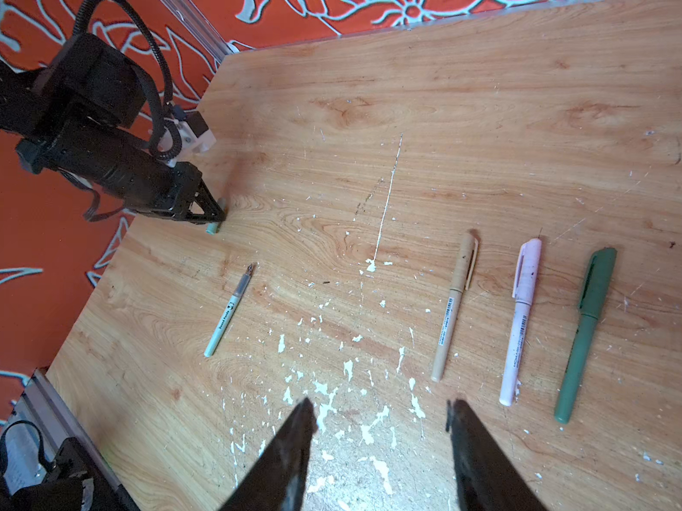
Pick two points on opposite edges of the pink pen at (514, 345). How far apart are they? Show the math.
Physical size ≈ 13.8 cm
Edge pixels: (505, 405), (532, 239)
Size in the image = sqrt((532 - 505)^2 + (405 - 239)^2) = 168 px
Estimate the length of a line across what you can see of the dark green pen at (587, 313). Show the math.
Physical size ≈ 13.7 cm
Edge pixels: (558, 422), (606, 248)
Size in the image = sqrt((606 - 558)^2 + (422 - 248)^2) = 180 px
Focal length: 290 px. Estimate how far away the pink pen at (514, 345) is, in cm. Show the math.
Distance from the camera = focal length * physical size / size in the image = 290 * 13.8 / 168 = 23.8 cm
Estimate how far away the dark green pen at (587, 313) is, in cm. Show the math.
Distance from the camera = focal length * physical size / size in the image = 290 * 13.7 / 180 = 22.1 cm
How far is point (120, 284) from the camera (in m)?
0.53
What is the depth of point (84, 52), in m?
0.29
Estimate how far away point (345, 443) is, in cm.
28.3
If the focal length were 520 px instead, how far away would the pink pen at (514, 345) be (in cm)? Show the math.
Distance from the camera = focal length * physical size / size in the image = 520 * 13.8 / 168 = 42.7 cm
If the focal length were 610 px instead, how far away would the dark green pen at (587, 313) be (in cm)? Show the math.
Distance from the camera = focal length * physical size / size in the image = 610 * 13.7 / 180 = 46.4 cm
